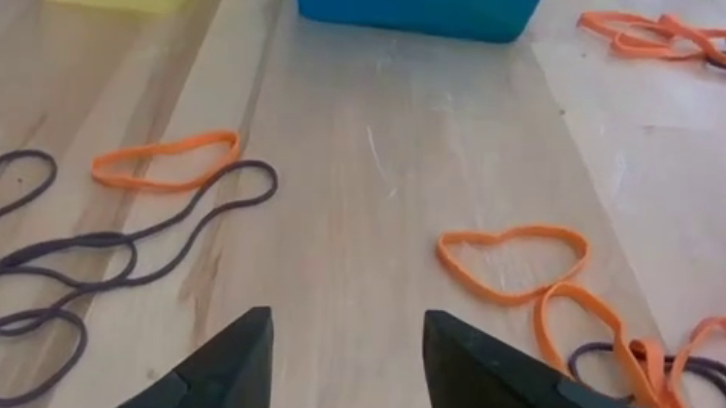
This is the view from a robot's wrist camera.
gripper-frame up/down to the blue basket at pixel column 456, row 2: 9.2 cm up
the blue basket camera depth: 34.3 cm
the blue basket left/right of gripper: Right
